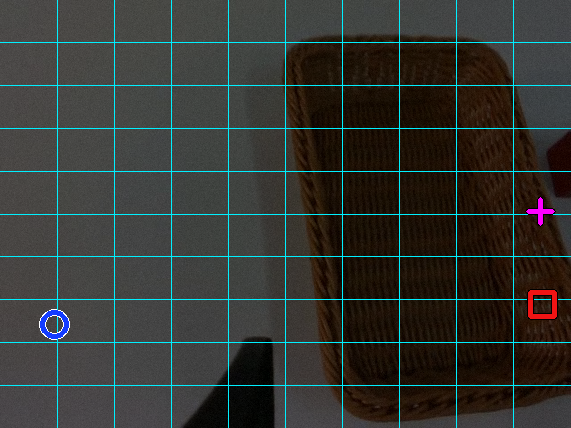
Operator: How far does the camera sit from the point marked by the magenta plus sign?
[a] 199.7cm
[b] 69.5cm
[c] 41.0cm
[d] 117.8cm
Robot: c
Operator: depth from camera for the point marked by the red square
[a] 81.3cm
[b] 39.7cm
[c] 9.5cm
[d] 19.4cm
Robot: b
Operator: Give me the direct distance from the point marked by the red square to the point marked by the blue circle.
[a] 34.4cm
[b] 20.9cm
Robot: a
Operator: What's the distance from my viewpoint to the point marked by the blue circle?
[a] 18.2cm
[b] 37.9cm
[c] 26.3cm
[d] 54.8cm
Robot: b
